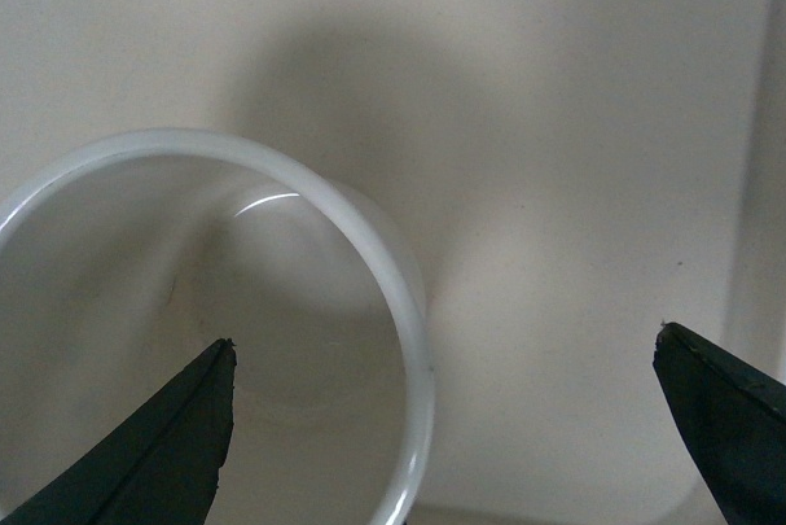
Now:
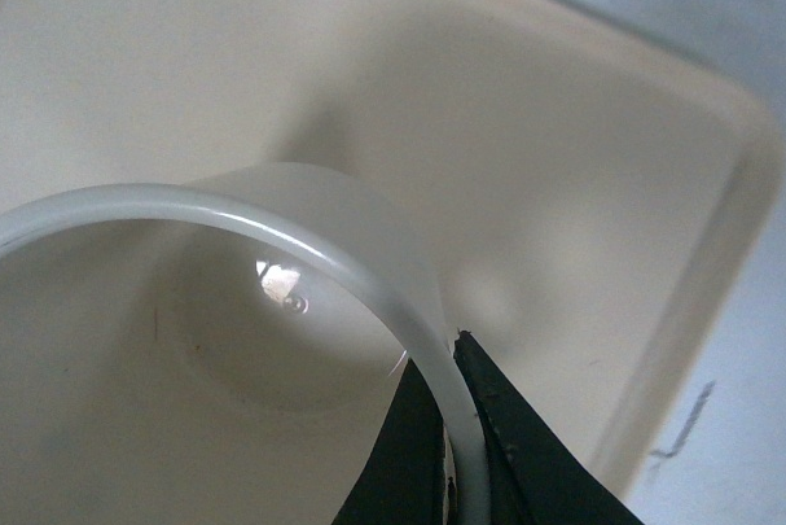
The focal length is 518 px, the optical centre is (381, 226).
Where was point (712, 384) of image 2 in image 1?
out of view
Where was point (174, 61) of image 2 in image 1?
[123, 71]
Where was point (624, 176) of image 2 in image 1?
[648, 23]
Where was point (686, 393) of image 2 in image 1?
out of view
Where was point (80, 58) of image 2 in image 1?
[32, 102]
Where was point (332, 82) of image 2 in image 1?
[290, 34]
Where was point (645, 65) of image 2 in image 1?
out of view
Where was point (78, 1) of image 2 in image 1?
[13, 46]
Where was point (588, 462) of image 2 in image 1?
hidden
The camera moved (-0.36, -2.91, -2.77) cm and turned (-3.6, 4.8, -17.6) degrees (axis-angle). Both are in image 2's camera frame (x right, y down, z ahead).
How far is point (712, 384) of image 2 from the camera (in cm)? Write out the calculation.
Same point in image 1: out of view, so can't triangulate
Estimated depth ≈ 19.6 cm
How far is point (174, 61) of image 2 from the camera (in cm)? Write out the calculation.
Same point in image 1: (123, 71)
Lens distortion: small
With the camera's turn undone = (123, 71) rotated by (3.6, -4.8, 17.6) degrees = (129, -56)
Parallax in y = -56 − 61 = -117 px
Pixels from centre = -56 − 226 = -282 px
Depth = (focal length × move down − pixels from centre × move ahead) / parallax = (518 × (-2.91) − (-282) × (-2.77)) / (-117) = (-1507.38 − 781.14) / (-117) = -2288.52 / (-117) = 19.6 cm
